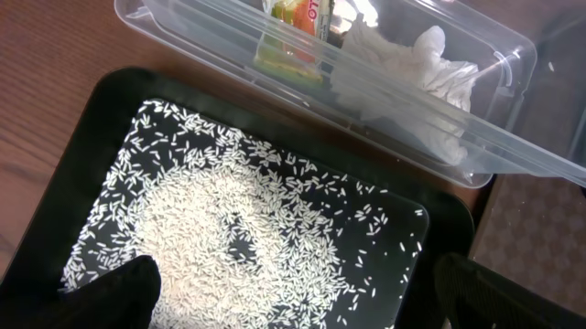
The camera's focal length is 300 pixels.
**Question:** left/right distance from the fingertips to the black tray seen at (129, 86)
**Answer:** left by 11.6 cm

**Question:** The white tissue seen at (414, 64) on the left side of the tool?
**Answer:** no

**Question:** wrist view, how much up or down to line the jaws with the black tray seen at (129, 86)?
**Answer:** up by 3.0 cm

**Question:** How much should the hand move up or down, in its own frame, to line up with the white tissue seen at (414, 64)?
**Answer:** up by 4.4 cm

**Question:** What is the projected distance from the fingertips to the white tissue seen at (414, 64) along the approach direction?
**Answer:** 15.0 cm

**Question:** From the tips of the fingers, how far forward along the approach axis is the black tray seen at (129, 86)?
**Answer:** 14.1 cm

